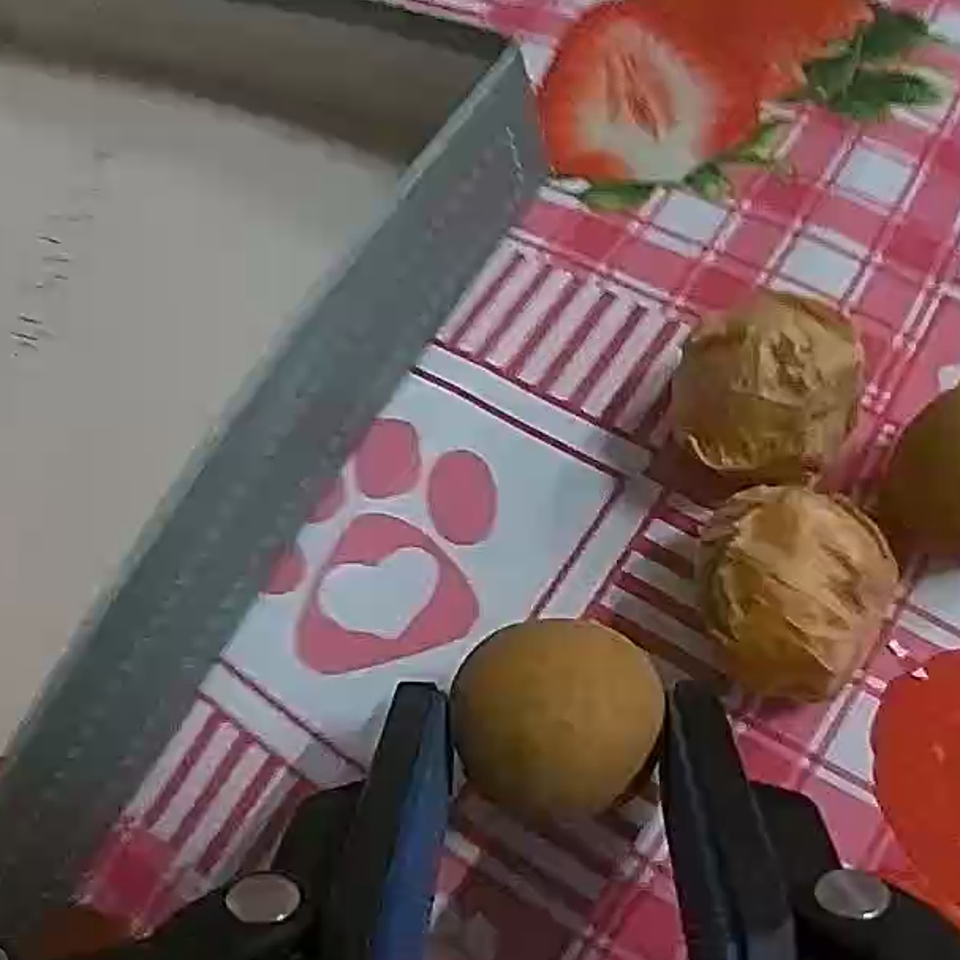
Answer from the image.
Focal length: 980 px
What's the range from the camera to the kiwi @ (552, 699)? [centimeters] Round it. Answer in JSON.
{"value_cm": 11}
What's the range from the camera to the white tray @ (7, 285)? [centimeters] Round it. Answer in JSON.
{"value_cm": 20}
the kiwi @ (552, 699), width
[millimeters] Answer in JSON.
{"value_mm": 25}
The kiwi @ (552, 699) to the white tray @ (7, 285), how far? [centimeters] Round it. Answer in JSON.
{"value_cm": 17}
